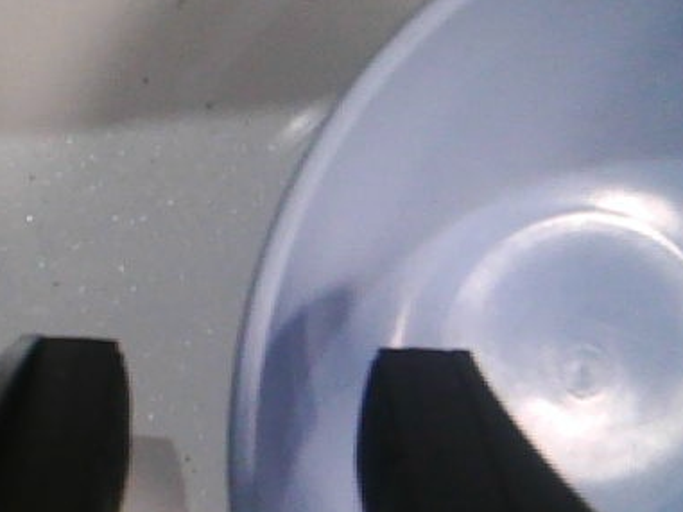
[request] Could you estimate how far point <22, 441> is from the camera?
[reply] 90 millimeters.
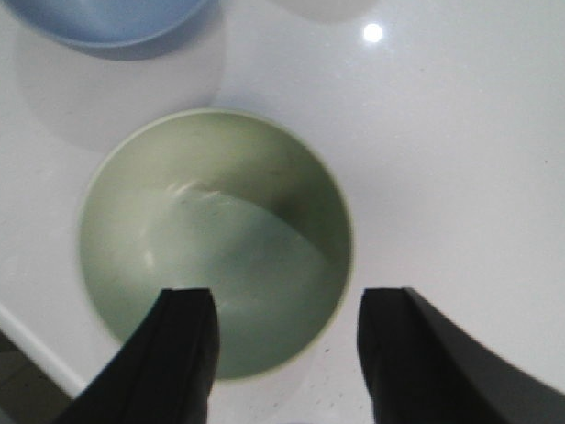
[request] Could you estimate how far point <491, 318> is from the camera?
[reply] 268 millimeters.
